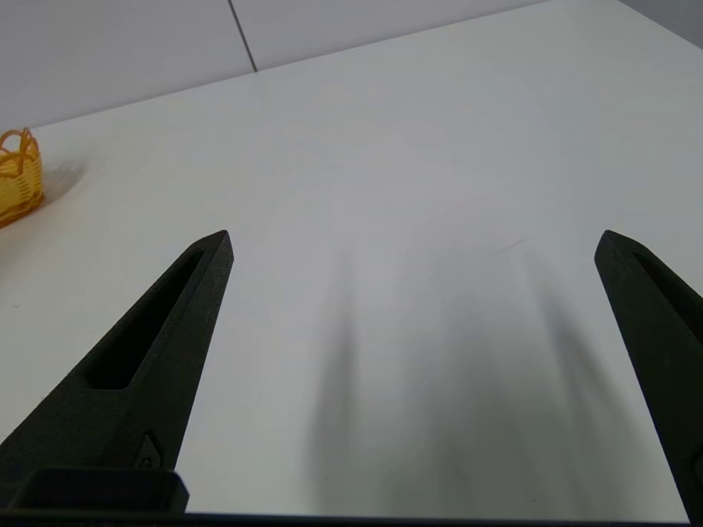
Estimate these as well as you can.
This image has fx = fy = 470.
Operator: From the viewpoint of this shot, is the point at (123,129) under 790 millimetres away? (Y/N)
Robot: Y
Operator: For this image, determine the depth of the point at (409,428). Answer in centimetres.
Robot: 19.8 centimetres
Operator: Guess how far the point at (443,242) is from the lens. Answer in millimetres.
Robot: 280 millimetres
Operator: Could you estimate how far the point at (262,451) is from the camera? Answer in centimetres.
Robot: 20.2 centimetres
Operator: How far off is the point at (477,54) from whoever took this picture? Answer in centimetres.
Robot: 47.1 centimetres
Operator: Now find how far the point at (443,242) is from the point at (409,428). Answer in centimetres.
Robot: 12.0 centimetres
